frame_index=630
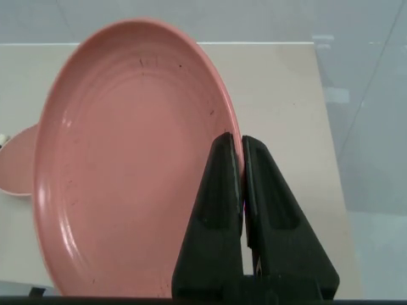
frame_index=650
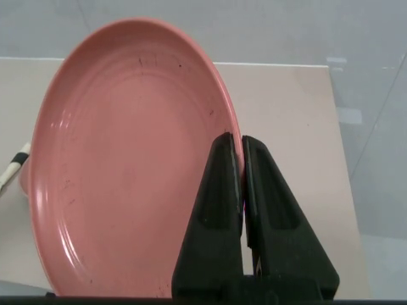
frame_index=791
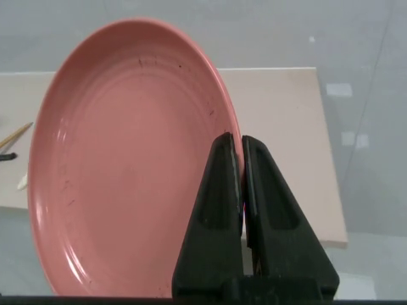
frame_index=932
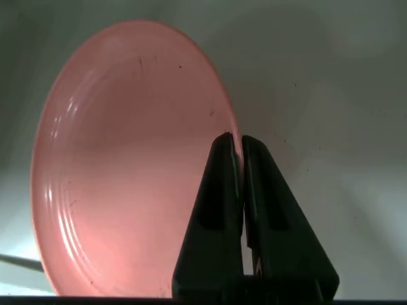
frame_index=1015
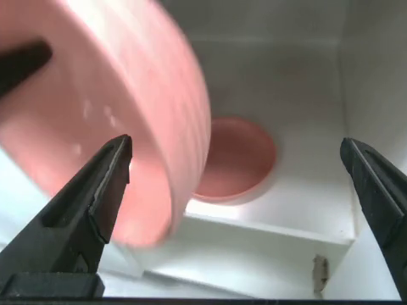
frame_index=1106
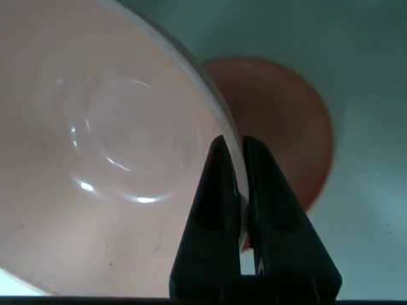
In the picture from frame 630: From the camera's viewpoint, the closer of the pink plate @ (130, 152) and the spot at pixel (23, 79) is the pink plate @ (130, 152).
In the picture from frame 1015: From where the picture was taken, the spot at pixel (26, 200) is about 41.7 centimeters away.
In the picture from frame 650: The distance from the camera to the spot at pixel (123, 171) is 19.9 centimeters.
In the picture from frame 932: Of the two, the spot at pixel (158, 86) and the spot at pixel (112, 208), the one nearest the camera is the spot at pixel (158, 86).
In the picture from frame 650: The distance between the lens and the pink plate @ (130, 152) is 19.6 centimeters.
